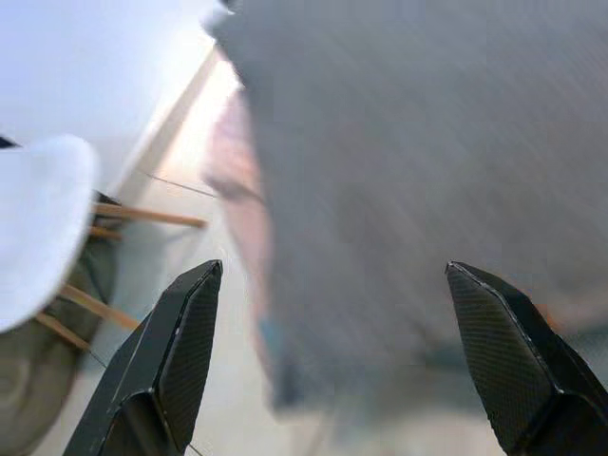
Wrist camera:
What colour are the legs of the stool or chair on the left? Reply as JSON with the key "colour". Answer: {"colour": "light brown"}
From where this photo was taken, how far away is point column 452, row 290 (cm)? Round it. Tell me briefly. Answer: About 11 centimeters from the camera.
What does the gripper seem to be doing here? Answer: Possibly handling a large piece of fabric
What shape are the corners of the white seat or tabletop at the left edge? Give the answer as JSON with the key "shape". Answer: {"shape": "rounded"}
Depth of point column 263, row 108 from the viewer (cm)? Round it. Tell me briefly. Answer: It's roughly 27 centimeters from the lens.
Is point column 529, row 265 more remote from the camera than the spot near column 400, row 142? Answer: nope
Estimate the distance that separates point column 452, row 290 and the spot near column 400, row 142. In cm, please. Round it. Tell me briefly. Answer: Close to 10 centimeters.
